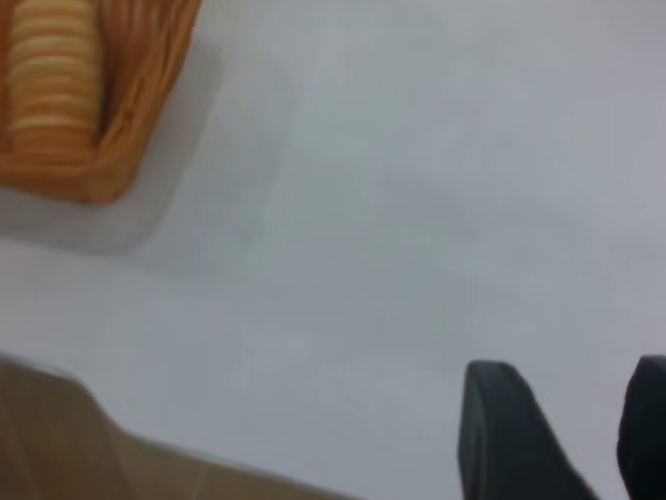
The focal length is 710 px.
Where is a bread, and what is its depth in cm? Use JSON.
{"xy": [55, 40], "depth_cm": 47.8}
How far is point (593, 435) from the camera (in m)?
0.420
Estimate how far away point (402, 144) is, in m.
0.518
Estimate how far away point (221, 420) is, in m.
0.418
